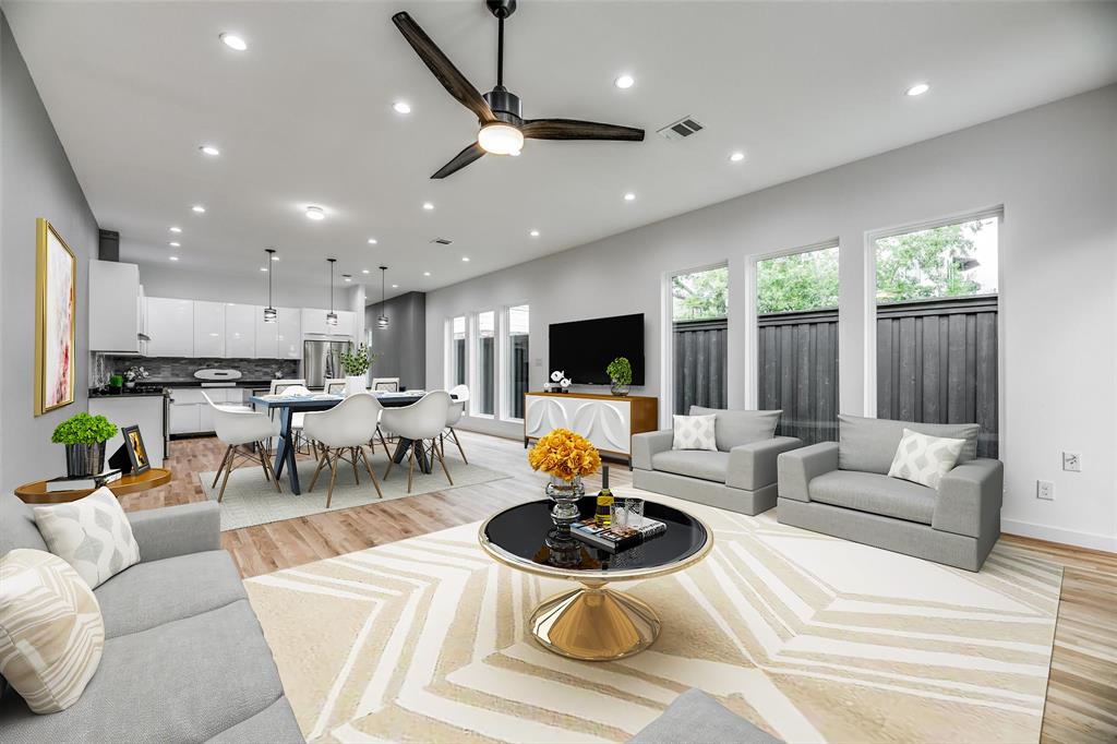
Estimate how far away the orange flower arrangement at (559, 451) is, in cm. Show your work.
Edge pixels: (527, 456), (600, 456)
Physical span ≈ 31.0 cm
Apparent span = 600 - 527 = 73 px
Focal length ≈ 490 px
Depth = focal length × physical span / apparent span = 490 × 31.0 / 73 = 208.1 cm
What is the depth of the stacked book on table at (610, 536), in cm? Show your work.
Edge pixels: (570, 535), (666, 531)
Physical span ≈ 39.1 cm
Apparent span = √((666 - 570)² + (535 - 531)²) = 96 px
Depth = focal length × physical span / apparent span = 490 × 39.1 / 96 = 199.6 cm
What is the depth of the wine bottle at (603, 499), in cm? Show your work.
Edge pixels: (608, 465), (600, 526)
Physical span ≈ 27.8 cm
Apparent span = √((608 - 600)² + (526 - 465)²) = 62 px
Depth = focal length × physical span / apparent span = 490 × 27.8 / 62 = 219.7 cm
